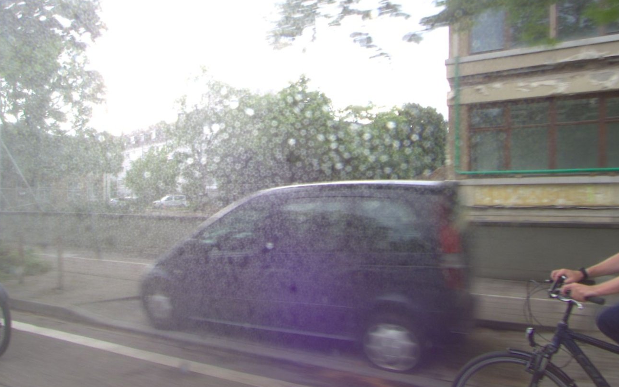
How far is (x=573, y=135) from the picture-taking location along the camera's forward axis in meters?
21.7

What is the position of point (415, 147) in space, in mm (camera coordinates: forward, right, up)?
(71023, 15286, 6487)

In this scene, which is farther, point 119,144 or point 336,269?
point 119,144

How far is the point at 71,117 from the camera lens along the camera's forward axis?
35.1 meters

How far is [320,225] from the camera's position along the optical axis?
597 centimetres

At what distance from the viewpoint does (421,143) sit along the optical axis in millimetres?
74121

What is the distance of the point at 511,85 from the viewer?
1697 centimetres

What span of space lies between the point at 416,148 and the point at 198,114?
35318 mm

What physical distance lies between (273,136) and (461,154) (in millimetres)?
21579

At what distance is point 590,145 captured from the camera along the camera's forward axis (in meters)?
21.5

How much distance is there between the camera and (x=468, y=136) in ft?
57.9

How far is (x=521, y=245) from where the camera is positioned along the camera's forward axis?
27.8 ft

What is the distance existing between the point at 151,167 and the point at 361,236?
6635cm

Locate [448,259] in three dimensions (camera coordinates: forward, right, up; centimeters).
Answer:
(442, 124, -58)

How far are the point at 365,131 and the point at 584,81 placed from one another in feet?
159

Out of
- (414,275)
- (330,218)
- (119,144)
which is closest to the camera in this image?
(414,275)

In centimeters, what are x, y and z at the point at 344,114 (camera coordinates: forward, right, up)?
(6954, 493, 1107)

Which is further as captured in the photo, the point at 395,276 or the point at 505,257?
the point at 505,257

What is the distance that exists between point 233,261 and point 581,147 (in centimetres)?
2068

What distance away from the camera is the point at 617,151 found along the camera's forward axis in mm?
21097

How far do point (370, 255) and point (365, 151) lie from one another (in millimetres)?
60782

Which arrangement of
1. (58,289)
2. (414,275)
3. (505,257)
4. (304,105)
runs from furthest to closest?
(304,105) > (505,257) > (58,289) > (414,275)
